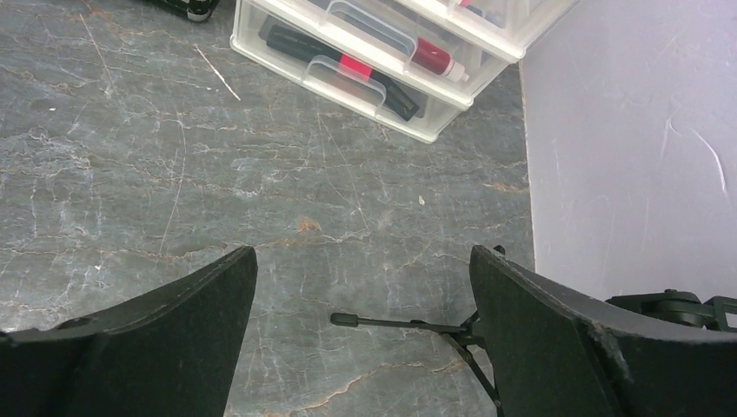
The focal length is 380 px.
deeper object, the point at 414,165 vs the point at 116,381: The point at 414,165
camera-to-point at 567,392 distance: 7.7 cm
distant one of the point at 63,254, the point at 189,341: The point at 63,254
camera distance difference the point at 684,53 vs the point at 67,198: 11.1 cm
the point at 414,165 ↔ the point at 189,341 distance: 33.4 cm
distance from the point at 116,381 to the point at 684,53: 51.1 cm
